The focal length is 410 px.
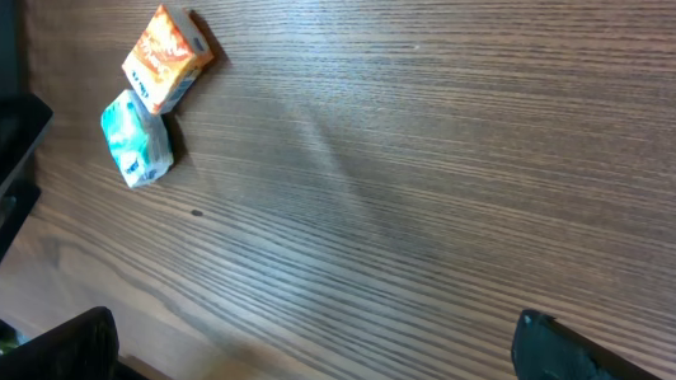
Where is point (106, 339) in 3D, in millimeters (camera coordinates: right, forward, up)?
(-52, 89, -33)

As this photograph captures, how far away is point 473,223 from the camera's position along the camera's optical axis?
0.829 feet

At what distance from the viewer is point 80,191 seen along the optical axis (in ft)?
1.452

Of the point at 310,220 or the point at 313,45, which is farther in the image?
the point at 310,220

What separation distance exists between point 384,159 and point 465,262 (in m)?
0.081

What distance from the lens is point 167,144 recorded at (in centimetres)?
34.6

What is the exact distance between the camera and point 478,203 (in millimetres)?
249

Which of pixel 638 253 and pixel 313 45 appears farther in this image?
pixel 313 45

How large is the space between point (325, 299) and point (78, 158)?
12.70 inches

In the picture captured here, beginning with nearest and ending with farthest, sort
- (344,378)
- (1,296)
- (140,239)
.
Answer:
1. (344,378)
2. (140,239)
3. (1,296)

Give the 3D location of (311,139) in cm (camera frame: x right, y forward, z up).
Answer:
(-1.9, 29.3, 3.6)

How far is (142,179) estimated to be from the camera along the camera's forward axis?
0.346 metres

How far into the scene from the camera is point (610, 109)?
21.0 centimetres

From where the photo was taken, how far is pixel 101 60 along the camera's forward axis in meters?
0.386

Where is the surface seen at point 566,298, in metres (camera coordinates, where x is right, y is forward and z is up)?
(0.127, 0.237, -0.060)

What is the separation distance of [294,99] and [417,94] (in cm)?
9.0

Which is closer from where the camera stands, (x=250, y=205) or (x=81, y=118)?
(x=250, y=205)

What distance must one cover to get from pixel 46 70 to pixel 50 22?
0.173 feet

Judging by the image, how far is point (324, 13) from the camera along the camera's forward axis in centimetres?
26.9

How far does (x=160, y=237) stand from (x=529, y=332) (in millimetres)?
368

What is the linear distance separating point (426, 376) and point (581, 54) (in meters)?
0.219

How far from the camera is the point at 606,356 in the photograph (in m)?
0.074

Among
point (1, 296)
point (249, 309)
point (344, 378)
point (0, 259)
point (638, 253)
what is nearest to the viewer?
point (638, 253)
